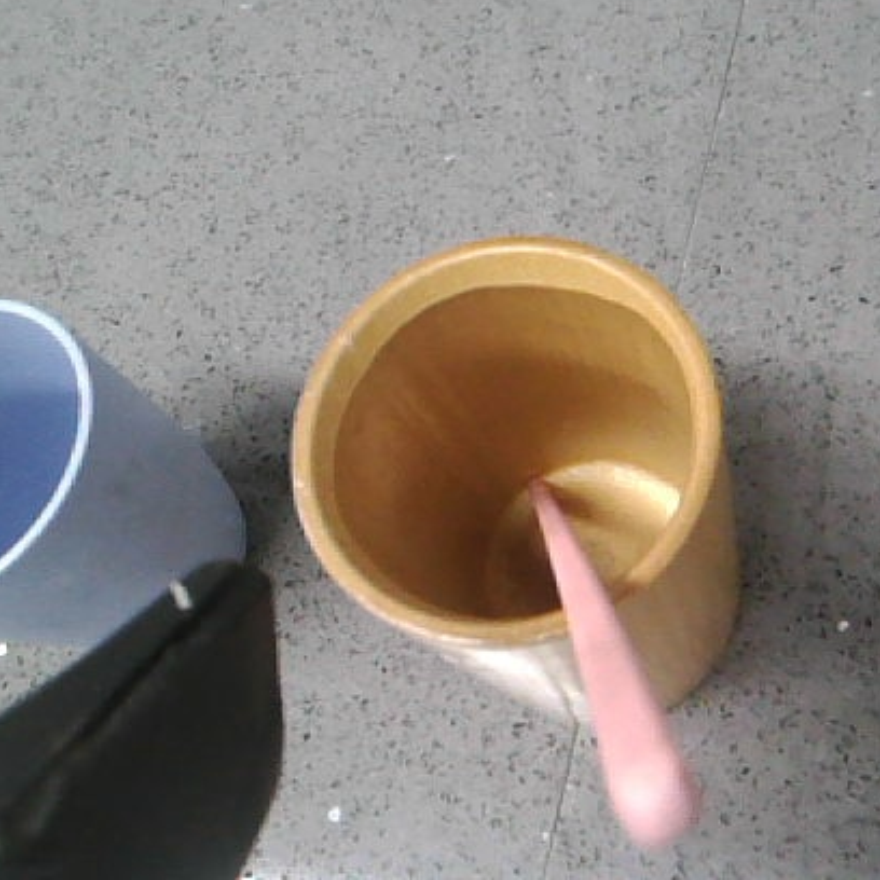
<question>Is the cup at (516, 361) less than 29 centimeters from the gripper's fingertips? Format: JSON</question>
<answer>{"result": true}</answer>
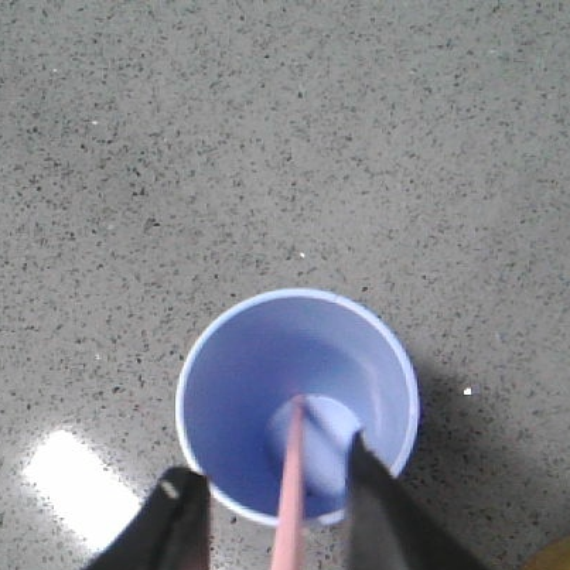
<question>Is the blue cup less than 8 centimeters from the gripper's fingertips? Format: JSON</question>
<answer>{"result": false}</answer>
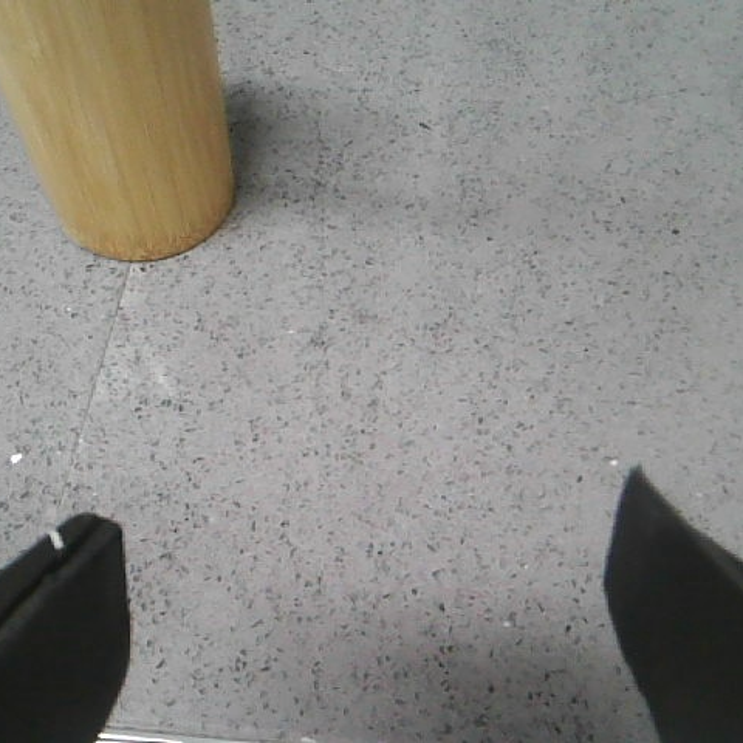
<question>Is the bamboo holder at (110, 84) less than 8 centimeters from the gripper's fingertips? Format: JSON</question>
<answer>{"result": false}</answer>
